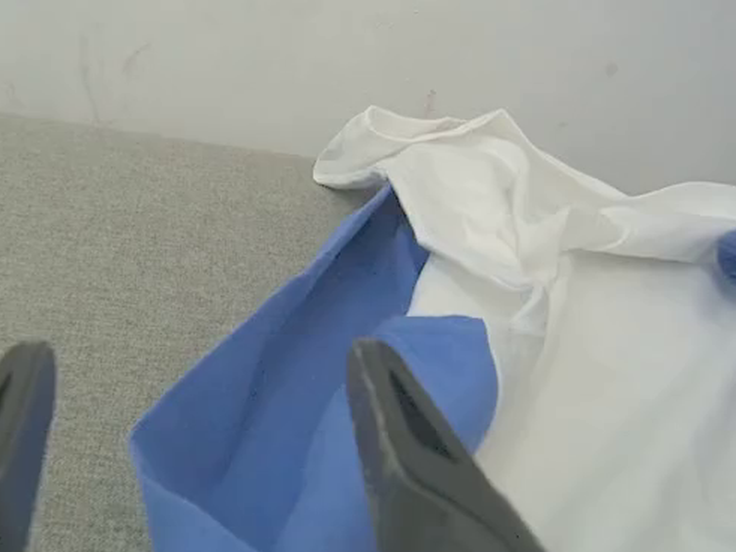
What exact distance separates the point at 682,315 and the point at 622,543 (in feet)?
0.48

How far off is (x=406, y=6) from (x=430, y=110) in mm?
84

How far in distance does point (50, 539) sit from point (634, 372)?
0.714 ft

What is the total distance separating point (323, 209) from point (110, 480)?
0.19 metres

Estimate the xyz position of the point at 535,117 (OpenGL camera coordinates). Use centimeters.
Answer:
(12.7, 12.3, -60.7)

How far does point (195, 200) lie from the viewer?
0.34m

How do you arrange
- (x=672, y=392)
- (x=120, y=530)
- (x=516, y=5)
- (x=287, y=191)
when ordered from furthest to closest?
(x=516, y=5)
(x=287, y=191)
(x=672, y=392)
(x=120, y=530)

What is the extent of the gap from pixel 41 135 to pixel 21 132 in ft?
0.04

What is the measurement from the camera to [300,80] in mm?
566

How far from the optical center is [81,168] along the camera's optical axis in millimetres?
350

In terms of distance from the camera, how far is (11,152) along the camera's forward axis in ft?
1.16

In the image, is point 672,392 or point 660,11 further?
point 660,11

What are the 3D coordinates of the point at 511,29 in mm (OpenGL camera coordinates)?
(102, 179, -562)

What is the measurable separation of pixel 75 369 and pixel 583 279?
0.747ft

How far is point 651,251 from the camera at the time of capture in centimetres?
38.0

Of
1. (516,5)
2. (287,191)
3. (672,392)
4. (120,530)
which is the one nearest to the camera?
(120,530)

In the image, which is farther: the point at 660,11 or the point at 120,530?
the point at 660,11

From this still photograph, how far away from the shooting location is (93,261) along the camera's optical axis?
0.28 meters

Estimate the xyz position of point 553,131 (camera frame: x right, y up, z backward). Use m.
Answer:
(0.142, 0.114, -0.617)

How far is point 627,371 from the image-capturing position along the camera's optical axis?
0.984 feet

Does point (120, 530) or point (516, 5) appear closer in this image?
point (120, 530)

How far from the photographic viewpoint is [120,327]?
24.9 centimetres

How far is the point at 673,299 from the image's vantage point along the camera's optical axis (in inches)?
14.09
